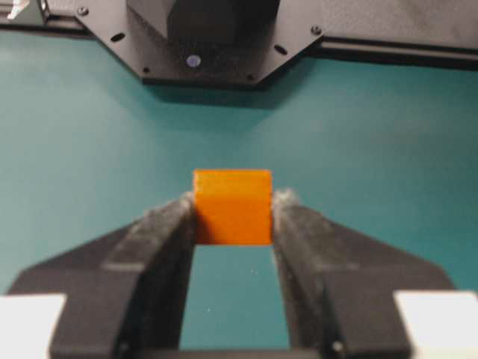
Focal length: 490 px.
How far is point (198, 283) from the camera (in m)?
0.294
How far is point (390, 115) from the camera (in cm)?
36.8
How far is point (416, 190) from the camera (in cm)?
34.1
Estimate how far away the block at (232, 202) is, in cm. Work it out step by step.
True size: about 2.4 cm
Edge pixels: (232, 170), (232, 244)
Apparent size = 244 - 170 = 74 px
Depth = focal length * true size / apparent size = 490 * 2.4 / 74 = 15.9 cm
